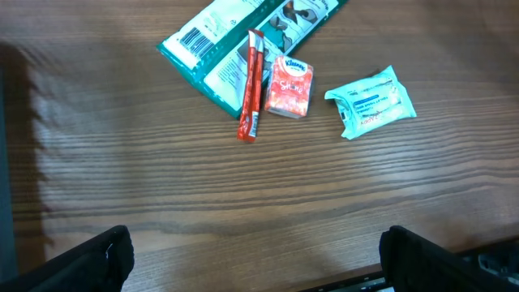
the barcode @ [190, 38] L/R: Left
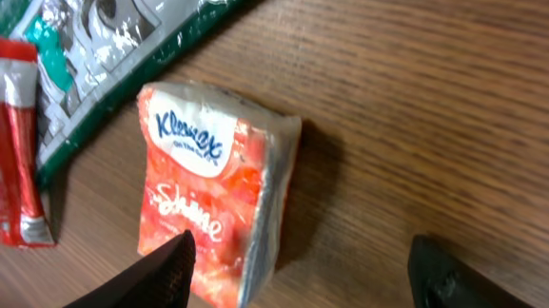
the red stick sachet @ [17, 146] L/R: Left
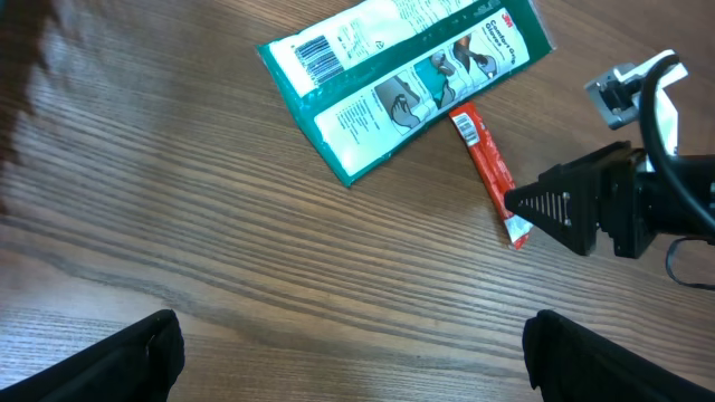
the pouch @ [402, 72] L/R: Right
